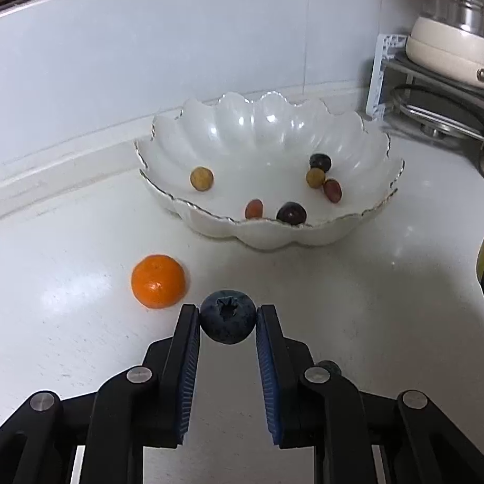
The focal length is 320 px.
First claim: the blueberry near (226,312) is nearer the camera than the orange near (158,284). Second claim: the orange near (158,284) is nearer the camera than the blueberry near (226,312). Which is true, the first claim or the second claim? The first claim.
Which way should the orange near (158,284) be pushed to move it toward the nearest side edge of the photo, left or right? Left.
